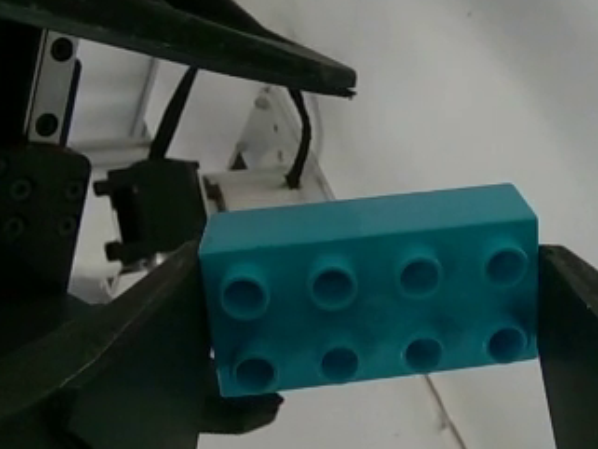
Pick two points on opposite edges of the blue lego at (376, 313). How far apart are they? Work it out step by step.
Physical span ≈ 3.4 cm
Endpoints: (364, 199), (383, 377)
Span in the image = √((383 - 364)² + (377 - 199)²) = 179 px
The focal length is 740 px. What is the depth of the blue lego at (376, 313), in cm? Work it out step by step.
Depth = focal length · physical span / span in the image = 740 · 3.4 / 179 = 14.1 cm
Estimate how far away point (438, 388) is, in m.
0.505
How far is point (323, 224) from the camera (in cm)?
14.0
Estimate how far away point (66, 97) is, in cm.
19.1
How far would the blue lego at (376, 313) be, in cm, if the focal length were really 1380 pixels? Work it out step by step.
Depth = focal length · physical span / span in the image = 1380 · 3.4 / 179 = 26.2 cm
